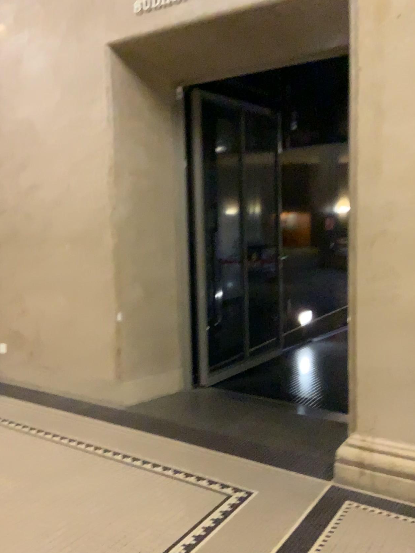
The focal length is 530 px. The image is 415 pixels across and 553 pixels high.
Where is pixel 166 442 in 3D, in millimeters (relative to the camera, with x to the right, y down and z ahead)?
(-266, 1065, 3454)

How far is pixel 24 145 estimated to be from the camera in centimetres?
450

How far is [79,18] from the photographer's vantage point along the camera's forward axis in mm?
4003

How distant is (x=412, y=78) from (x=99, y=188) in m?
2.37

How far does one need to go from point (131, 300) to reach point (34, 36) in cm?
229

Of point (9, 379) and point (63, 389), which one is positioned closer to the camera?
point (63, 389)

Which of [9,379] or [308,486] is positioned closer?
[308,486]

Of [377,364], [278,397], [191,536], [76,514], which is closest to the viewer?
[191,536]

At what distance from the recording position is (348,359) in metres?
2.94

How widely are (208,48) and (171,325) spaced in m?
2.18

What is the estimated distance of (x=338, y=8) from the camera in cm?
307

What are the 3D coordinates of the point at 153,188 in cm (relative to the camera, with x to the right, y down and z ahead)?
(-43, -71, 424)

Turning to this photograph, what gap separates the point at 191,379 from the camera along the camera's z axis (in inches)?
183

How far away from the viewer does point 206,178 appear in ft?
14.8

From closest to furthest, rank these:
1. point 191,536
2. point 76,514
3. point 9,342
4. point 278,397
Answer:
1. point 191,536
2. point 76,514
3. point 278,397
4. point 9,342

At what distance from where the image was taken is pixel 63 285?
14.5 ft

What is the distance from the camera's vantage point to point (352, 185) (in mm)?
2813

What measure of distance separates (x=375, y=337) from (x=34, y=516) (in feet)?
6.38

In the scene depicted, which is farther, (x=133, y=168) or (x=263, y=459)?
(x=133, y=168)

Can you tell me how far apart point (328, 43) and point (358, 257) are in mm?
1543

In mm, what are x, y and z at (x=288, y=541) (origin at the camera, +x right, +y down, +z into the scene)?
(358, 1176, 2395)

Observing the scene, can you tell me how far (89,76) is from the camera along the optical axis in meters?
4.01

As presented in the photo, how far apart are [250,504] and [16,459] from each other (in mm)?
1490
